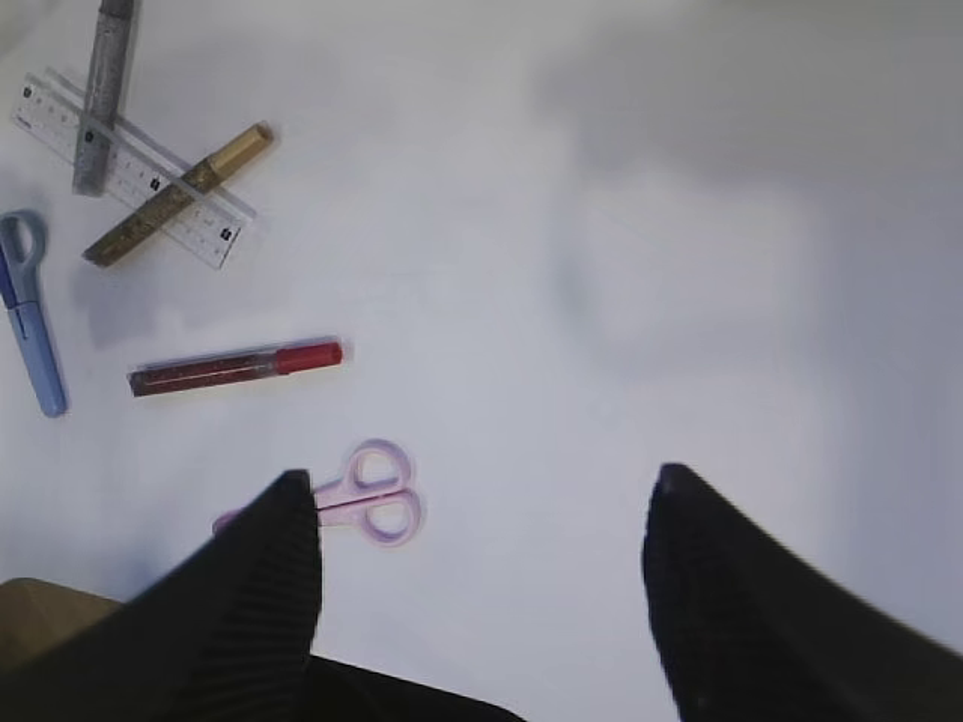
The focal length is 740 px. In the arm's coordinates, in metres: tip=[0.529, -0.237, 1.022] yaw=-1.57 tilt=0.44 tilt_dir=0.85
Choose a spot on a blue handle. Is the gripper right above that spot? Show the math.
Blue handle: pixel (24, 316)
Going straight down, the gripper lands at: (632, 321)
Gap right in the picture ≈ -0.355 m
Gap up in the picture ≈ -0.012 m
Picture right, in the arm's axes = (cos(yaw), sin(yaw)) = (cos(-1.57), sin(-1.57)) = (0.001, -1.000)
Picture up, in the arm's axes = (-sin(yaw), cos(yaw)) = (1.000, 0.001)
Move = gap right · picture right + gap up · picture up = -0.355 · (0.001, -1.000) + (-0.012) · (1.000, 0.001) = (-0.012, 0.355) m
Target = tip + move = (0.529, -0.237) + (-0.012, 0.355) = (0.517, 0.118) m
Length of the move = √((-0.012)² + 0.355²) = 0.355 m
Lined up (within 0.02 m)? 0.355 ≥ 0.02, so no
